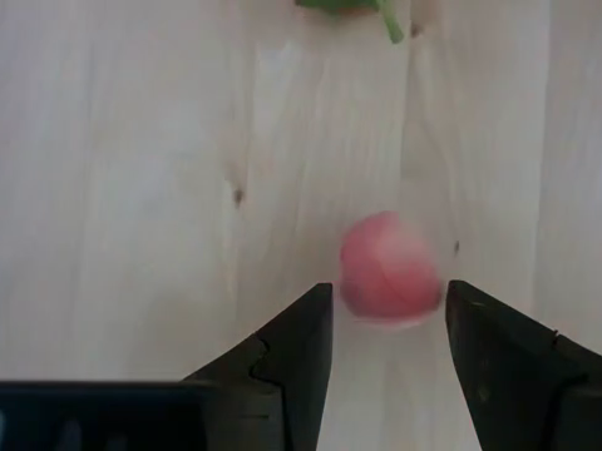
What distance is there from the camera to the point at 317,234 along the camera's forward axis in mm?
125

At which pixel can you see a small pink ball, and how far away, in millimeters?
[390,266], 109 millimeters

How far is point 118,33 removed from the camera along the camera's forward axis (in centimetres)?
12.4

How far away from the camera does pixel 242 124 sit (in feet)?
0.410

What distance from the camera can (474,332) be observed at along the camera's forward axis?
0.083 metres

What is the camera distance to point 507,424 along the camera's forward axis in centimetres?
7.1

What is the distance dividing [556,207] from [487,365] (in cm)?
7.6

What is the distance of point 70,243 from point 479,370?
0.115m

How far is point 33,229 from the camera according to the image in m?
0.124

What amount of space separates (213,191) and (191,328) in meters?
0.042

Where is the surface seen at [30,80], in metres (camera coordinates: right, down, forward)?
(-0.077, -0.041, 0.124)

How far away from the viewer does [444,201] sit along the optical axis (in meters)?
0.126

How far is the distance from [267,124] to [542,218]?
0.094 meters

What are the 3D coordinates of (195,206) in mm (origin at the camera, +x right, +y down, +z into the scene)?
(-31, -6, 125)

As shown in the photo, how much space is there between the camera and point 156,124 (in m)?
0.125
